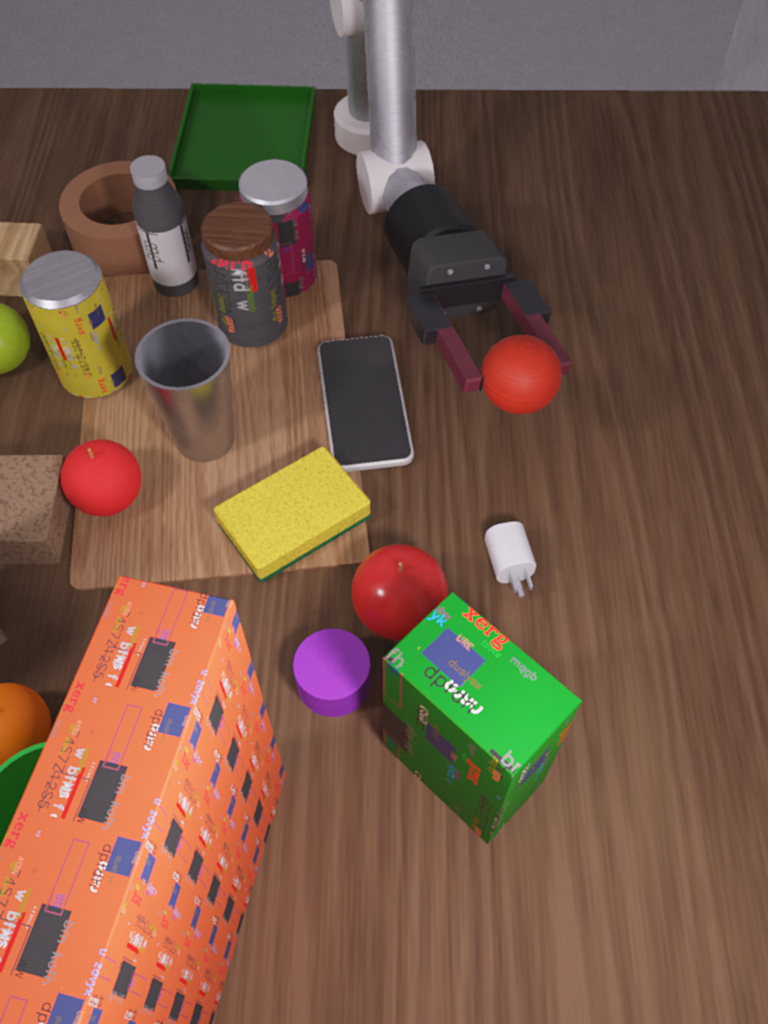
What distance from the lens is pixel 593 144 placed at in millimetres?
1062

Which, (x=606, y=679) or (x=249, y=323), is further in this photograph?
(x=249, y=323)

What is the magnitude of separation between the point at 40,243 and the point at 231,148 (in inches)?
9.96

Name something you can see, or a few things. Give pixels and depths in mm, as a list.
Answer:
- jar (287, 217): 850 mm
- cylinder (332, 672): 692 mm

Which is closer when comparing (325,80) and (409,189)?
(409,189)

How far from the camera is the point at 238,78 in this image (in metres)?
2.621

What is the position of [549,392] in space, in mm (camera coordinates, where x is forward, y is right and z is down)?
(735, 127, -92)

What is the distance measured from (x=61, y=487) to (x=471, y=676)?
407 mm

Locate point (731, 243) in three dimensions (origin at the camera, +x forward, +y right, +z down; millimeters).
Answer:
(978, 355, -274)

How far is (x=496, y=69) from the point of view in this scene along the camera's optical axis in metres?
2.640

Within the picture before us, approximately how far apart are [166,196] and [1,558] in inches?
13.63

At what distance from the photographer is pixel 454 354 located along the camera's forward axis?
76.1 centimetres

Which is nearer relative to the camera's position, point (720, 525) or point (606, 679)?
point (606, 679)

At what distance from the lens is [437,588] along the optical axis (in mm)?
705

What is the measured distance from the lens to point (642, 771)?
688 millimetres

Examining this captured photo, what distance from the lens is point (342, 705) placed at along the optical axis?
0.693 m

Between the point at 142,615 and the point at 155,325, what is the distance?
1.741 ft

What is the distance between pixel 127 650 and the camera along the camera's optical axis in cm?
43.8
